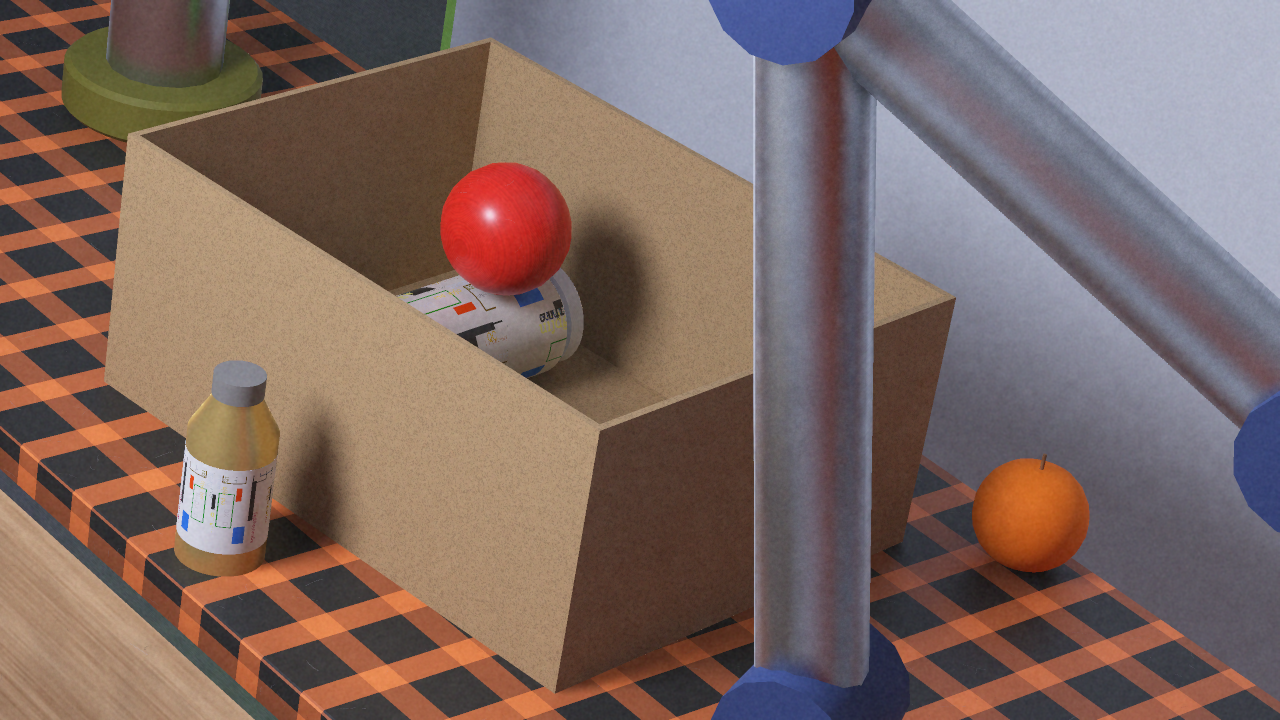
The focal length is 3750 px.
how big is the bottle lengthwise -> 0.4ft
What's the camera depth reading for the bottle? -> 6.9ft
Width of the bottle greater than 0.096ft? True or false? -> true
